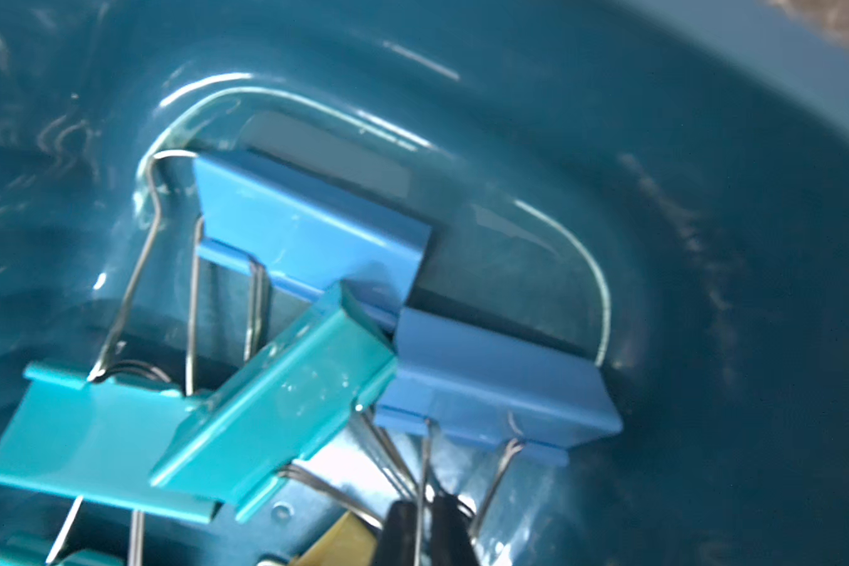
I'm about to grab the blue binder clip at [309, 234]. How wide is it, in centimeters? About 2.6 centimeters across.
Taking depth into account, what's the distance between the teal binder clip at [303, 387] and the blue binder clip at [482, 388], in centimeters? About 4.0 centimeters, straight-line.
